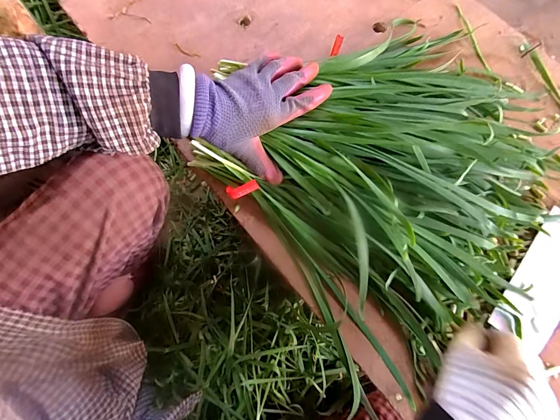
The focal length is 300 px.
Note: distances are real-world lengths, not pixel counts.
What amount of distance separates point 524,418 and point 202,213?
2.224 feet

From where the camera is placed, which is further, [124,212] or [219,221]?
[219,221]

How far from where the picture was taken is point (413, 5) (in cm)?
48.0

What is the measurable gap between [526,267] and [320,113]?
0.303 m

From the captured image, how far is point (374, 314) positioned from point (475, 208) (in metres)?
0.164

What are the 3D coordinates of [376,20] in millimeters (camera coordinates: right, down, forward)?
(150, -296, 474)

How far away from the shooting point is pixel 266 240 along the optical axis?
37.3cm

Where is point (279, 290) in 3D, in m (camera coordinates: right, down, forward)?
(0.000, 0.159, 0.597)

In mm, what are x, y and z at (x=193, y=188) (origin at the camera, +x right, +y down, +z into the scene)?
(-227, -58, 801)

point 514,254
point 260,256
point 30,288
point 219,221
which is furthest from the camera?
point 219,221

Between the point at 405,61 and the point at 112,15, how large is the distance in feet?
1.511

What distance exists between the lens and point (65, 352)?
37.5 cm

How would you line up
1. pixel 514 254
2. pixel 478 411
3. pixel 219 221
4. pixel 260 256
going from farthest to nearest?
pixel 219 221, pixel 260 256, pixel 514 254, pixel 478 411

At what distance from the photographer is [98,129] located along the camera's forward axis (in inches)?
10.70

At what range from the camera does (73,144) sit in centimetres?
29.6

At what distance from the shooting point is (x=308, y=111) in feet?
1.188

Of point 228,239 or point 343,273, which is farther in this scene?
point 228,239

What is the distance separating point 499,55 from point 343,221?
1.214 ft

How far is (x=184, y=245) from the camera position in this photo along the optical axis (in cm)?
74.2

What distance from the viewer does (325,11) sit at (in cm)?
47.5

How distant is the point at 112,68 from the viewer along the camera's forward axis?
0.898ft

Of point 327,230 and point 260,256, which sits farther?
point 260,256

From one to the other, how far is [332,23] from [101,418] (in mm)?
614
